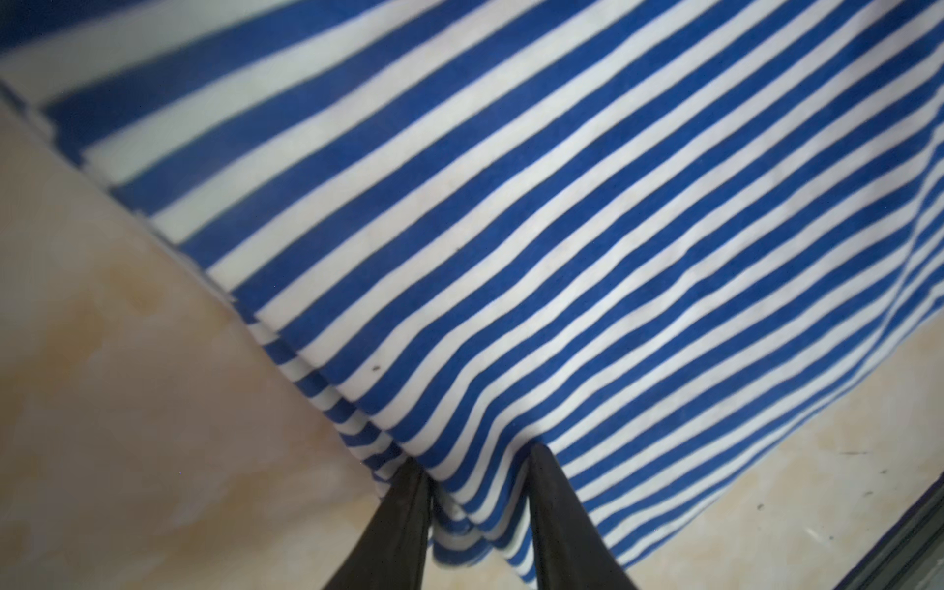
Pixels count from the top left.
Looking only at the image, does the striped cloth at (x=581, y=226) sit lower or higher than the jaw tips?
higher
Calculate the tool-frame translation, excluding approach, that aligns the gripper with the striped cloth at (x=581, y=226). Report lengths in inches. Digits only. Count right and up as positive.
[1.0, 2.5]
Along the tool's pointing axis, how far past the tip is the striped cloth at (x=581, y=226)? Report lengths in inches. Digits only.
0.6
